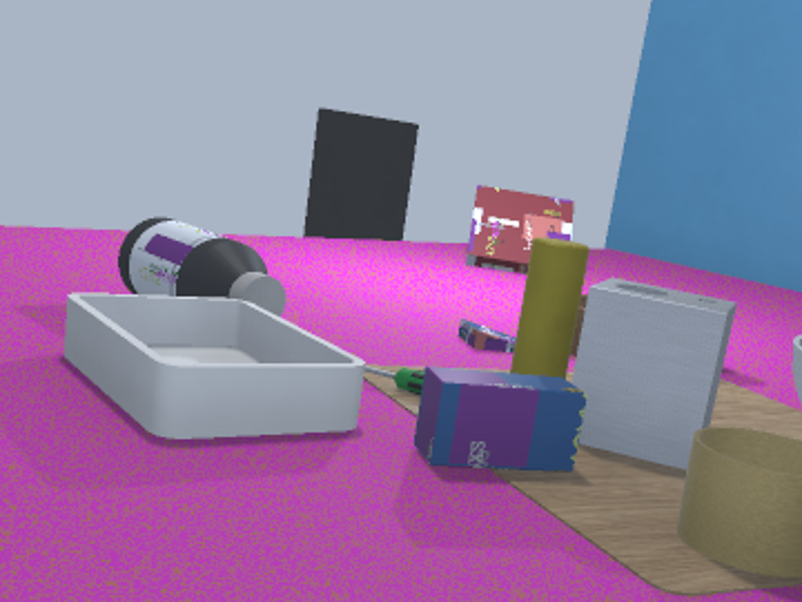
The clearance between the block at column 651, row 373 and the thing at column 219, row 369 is 10cm.
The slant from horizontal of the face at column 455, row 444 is 90°.
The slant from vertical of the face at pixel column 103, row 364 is 0°.
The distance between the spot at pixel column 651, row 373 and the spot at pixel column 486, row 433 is 10cm.
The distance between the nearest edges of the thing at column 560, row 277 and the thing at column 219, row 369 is 11cm.
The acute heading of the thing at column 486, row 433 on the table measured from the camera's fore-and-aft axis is 74°.
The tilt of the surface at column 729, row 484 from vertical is 2°.
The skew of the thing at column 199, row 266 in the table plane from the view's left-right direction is 50°.
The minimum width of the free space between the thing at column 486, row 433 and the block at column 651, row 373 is 3cm.
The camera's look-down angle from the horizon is 9°.
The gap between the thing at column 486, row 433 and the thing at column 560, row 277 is 8cm.
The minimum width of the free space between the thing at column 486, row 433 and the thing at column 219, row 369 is 3cm.
